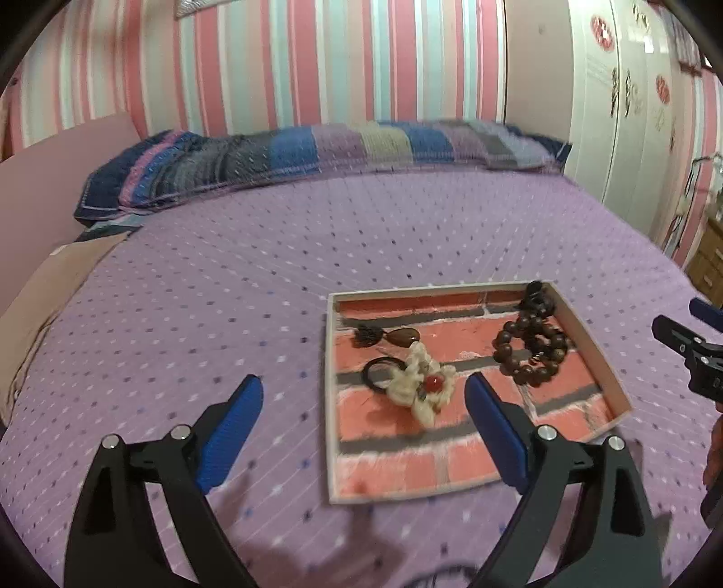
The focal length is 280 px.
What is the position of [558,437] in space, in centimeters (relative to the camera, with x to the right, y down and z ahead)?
(6.1, 4.4, 6.3)

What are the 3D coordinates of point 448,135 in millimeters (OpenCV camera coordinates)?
(336, -621, 912)

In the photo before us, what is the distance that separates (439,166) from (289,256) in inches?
27.69

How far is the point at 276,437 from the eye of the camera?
23.8 cm

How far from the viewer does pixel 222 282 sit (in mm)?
438

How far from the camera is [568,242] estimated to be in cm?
51.2

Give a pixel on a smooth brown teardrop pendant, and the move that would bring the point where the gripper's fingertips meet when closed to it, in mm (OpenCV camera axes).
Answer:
(402, 336), offset (48, 12, 191)

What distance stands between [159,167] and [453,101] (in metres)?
1.560

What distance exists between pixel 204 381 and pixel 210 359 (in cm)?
3.4

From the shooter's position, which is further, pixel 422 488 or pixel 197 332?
pixel 197 332

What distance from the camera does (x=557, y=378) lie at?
0.266m

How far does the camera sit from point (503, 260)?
45.5 centimetres

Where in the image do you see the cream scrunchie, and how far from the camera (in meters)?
[418, 385], 0.248 meters

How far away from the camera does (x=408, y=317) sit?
0.356 m

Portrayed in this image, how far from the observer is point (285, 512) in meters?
0.178

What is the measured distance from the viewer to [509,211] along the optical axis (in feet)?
2.059

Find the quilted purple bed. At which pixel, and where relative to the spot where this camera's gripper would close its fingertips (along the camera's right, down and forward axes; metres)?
(226, 289), offset (-0.224, -0.047, 0.292)

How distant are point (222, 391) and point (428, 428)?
8.91 inches

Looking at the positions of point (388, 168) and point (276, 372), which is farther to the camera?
point (388, 168)

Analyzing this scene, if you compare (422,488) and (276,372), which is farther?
(276,372)
